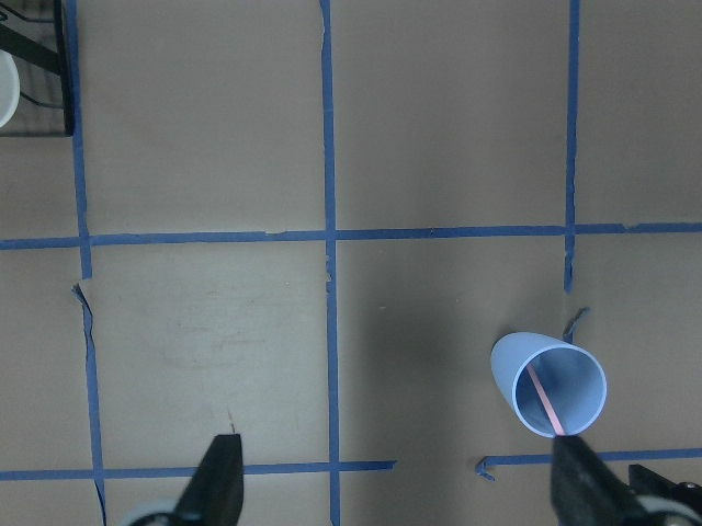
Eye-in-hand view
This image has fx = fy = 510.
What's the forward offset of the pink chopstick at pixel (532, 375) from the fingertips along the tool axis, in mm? The pink chopstick at pixel (532, 375) is 330mm ahead.
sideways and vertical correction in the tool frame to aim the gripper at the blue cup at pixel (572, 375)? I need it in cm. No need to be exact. It's 19cm to the right and 8cm down.
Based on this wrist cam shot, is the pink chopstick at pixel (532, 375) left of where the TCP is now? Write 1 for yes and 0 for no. 0
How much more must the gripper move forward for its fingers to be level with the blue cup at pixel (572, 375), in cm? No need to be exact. Approximately 30cm.
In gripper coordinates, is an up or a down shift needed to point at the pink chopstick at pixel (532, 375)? Go down.
